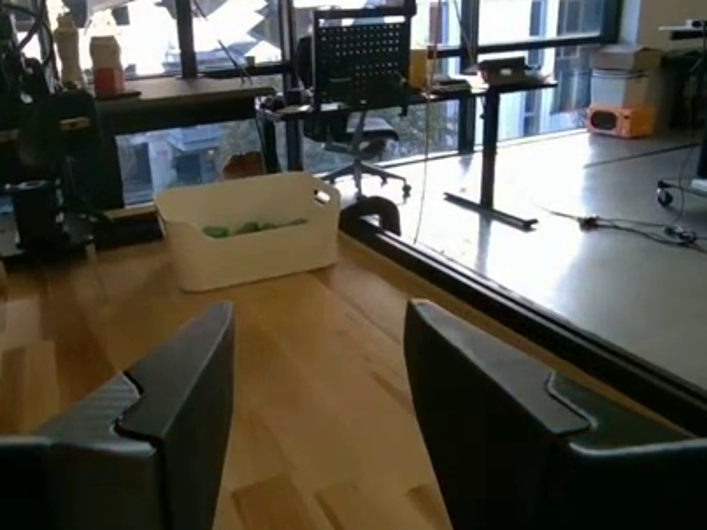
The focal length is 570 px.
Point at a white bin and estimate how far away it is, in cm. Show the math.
Position in the image: (216, 262)
Endpoints: (167, 243), (337, 218)
Size in pixels = sqrt((337 - 167)^2 + (243 - 218)^2) = 172 px
Actual size: about 18.5 cm
Distance = focal length * actual size / size in pixels = 570 * 18.5 / 172 = 61.3 cm
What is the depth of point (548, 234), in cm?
304.4
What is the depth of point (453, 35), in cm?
444.3
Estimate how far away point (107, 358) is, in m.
0.485
